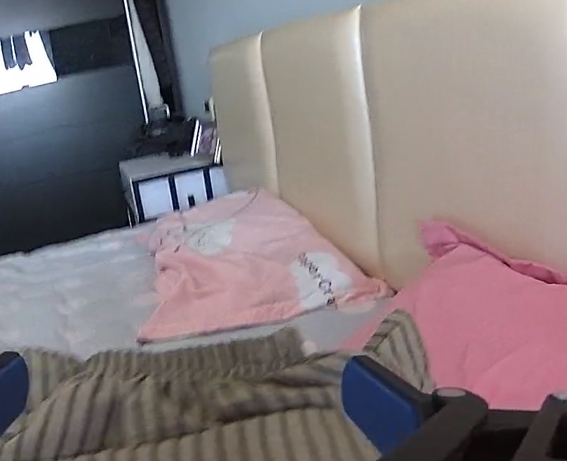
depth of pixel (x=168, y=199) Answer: Roughly 173.6 cm.
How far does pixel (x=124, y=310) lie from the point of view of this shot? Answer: Roughly 102.7 cm.
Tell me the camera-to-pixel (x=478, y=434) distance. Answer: Roughly 8.3 cm.
